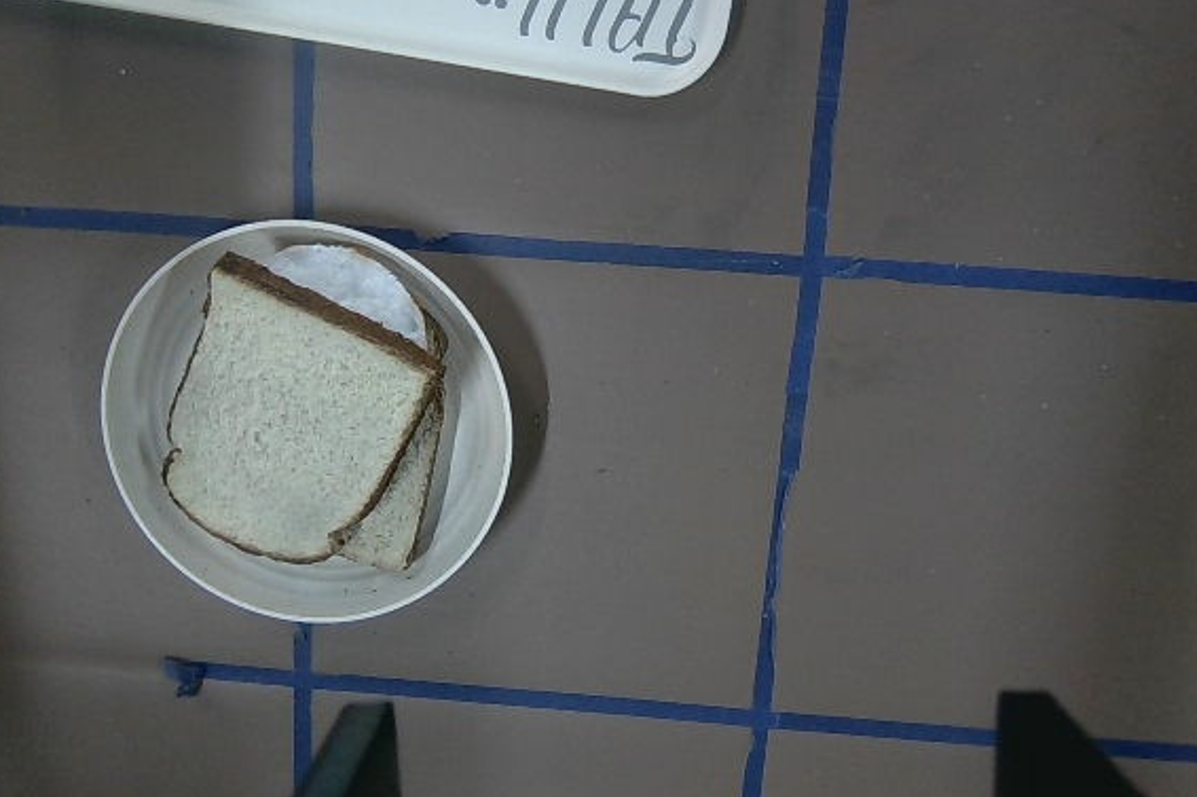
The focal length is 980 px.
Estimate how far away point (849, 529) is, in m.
0.492
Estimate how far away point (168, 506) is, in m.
0.492
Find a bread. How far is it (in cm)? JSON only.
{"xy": [301, 400], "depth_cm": 44.9}
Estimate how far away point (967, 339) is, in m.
0.469
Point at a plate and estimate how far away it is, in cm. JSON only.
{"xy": [159, 326], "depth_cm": 47.4}
